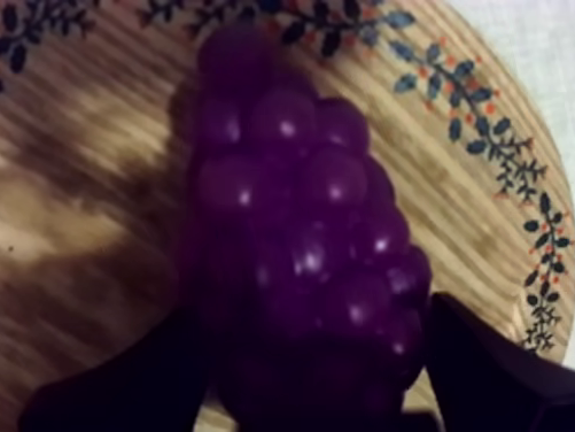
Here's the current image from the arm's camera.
Q1. Measure how far the board seen at (49, 218) and the surface at (436, 72) are from each other.
A1. ~129 mm

Q2. Measure how far the surface at (154, 318) and the surface at (476, 261) are from each other.
A2. ~117 mm

Q3. Measure how far the surface at (344, 170) and the surface at (176, 149) are from each other.
A3. ~50 mm

Q4. Measure how far the surface at (326, 302) and the surface at (176, 218) are from each other.
A4. ~55 mm

